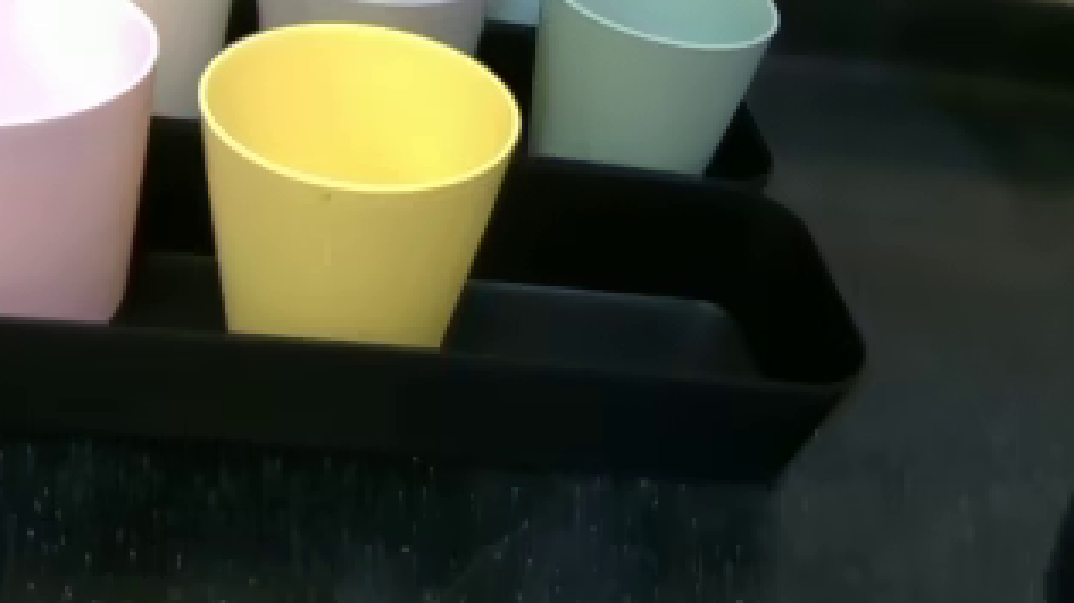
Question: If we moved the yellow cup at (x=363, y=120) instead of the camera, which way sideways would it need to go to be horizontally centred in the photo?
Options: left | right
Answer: right

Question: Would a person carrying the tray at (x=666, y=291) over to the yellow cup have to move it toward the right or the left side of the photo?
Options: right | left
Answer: left

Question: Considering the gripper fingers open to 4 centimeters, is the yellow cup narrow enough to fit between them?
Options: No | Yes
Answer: No

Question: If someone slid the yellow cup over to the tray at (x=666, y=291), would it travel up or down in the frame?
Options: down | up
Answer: down

